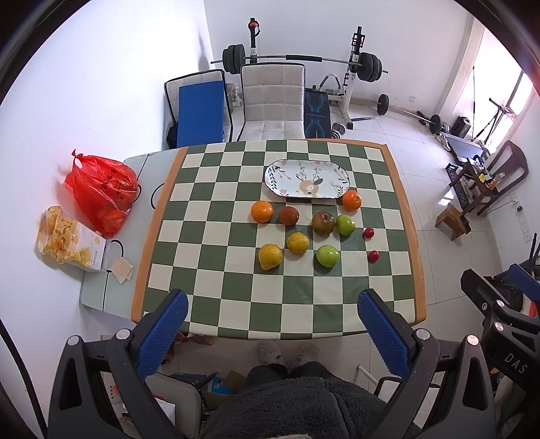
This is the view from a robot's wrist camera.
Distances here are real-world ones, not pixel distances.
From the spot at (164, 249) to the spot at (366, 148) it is 0.829 meters.
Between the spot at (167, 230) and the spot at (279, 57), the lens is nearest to the spot at (167, 230).
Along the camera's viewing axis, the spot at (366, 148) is 0.736 meters out.
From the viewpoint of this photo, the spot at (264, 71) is 0.982 meters away.
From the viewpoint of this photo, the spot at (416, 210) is 1.429 meters away.
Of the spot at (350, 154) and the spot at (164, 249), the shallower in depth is the spot at (164, 249).
